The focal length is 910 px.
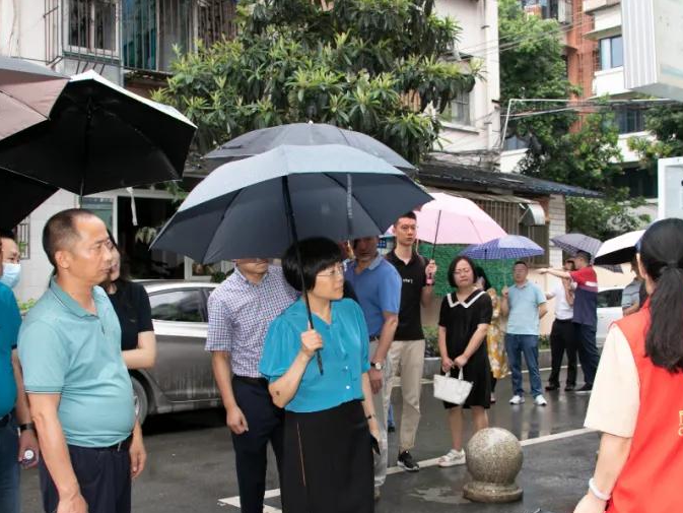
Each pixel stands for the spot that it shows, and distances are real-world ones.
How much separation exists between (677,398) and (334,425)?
162cm

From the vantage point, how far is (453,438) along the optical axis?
300 inches

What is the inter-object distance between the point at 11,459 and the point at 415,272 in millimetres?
3824

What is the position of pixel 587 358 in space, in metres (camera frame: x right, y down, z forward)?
(3.28, 1.35, 12.00)

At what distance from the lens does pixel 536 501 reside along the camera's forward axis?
6.54 m

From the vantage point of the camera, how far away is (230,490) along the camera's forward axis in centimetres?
690

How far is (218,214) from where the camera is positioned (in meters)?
4.82

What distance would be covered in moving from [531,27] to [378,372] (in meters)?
21.7

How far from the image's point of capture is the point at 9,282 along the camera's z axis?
5303mm

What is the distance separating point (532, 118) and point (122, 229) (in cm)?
1333

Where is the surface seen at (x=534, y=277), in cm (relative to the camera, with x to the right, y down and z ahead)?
(447, 50, 2094)

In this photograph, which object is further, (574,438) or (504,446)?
(574,438)

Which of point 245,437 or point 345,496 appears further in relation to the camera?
point 245,437

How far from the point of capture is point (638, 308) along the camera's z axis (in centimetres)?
316

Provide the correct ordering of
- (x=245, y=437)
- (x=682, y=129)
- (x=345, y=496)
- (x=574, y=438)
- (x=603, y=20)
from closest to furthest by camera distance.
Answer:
(x=345, y=496)
(x=245, y=437)
(x=574, y=438)
(x=682, y=129)
(x=603, y=20)

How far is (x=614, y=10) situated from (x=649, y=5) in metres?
34.4

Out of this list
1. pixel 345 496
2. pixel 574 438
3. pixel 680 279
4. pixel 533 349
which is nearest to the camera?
pixel 680 279

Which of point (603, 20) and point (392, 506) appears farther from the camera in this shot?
point (603, 20)

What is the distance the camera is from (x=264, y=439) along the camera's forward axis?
191 inches

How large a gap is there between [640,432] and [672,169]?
2051mm

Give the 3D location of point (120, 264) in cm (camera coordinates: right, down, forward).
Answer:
(-109, 4, 450)

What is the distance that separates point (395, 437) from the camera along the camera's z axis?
346 inches

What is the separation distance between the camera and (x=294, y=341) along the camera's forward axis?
3987mm
